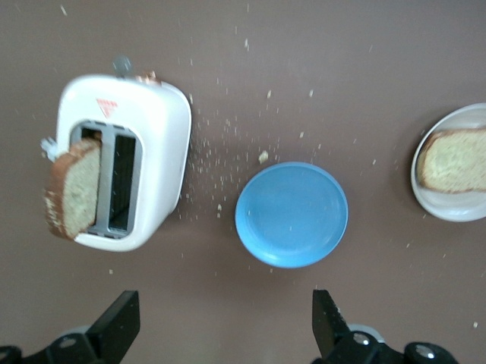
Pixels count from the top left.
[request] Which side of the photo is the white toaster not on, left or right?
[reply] right
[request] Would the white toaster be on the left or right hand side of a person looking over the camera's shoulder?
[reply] left
